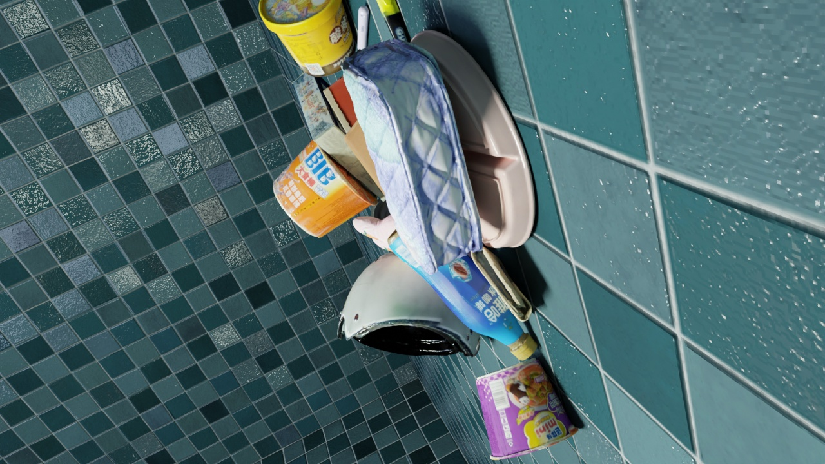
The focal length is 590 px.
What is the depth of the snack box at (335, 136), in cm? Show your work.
Opposite edges: (311, 76), (377, 198)
Actual size ≈ 23.0 cm
Size in the image = √((377 - 311)² + (198 - 76)²) = 139 px
Depth = focal length × actual size / size in the image = 590 × 23.0 / 139 = 97.6 cm
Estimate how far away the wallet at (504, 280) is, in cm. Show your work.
Opposite edges: (478, 251), (529, 318)
Actual size ≈ 9.1 cm
Size in the image = √((529 - 478)² + (318 - 251)²) = 84 px
Depth = focal length × actual size / size in the image = 590 × 9.1 / 84 = 63.9 cm
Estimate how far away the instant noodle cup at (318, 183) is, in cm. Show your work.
Opposite edges: (292, 161), (353, 217)
Actual size ≈ 13.6 cm
Size in the image = √((353 - 292)² + (217 - 161)²) = 83 px
Depth = focal length × actual size / size in the image = 590 × 13.6 / 83 = 96.7 cm
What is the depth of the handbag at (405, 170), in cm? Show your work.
Opposite edges: (380, 42), (456, 260)
Actual size ≈ 21.1 cm
Size in the image = √((456 - 380)² + (260 - 42)²) = 231 px
Depth = focal length × actual size / size in the image = 590 × 21.1 / 231 = 53.9 cm
